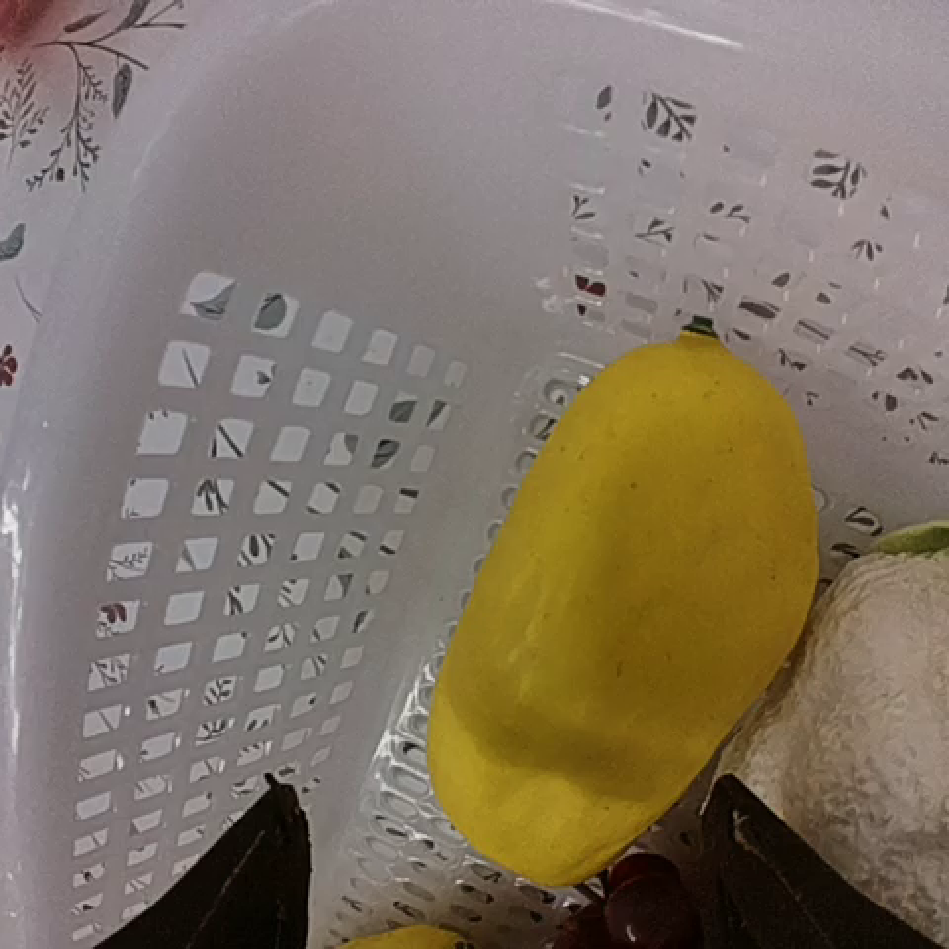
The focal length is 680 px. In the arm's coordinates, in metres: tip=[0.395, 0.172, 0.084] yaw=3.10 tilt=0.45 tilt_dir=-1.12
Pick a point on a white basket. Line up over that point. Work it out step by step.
White basket: pixel (457, 202)
Where the gripper would land: (523, 766)
Error right in the image ≈ -0.007 m
Error up in the image ≈ 0.094 m
Image right, in the arm's axes = (cos(yaw), sin(yaw)) = (cos(3.10), sin(3.10)) = (-0.999, 0.042)
Image up, in the arm's axes = (-sin(yaw), cos(yaw)) = (-0.042, -0.999)
Move = error right * image right + error up * image up = -0.007 * (-0.999, 0.042) + 0.094 * (-0.042, -0.999) = (0.003, -0.094) m
New position = tip + move = (0.395, 0.172) + (0.003, -0.094) = (0.398, 0.078) m
Distance to move = sqrt(0.003^2 + (-0.094)^2) = 0.094 m
Lined up before the move (within 0.02 m)? 0.094 >= 0.02, so no
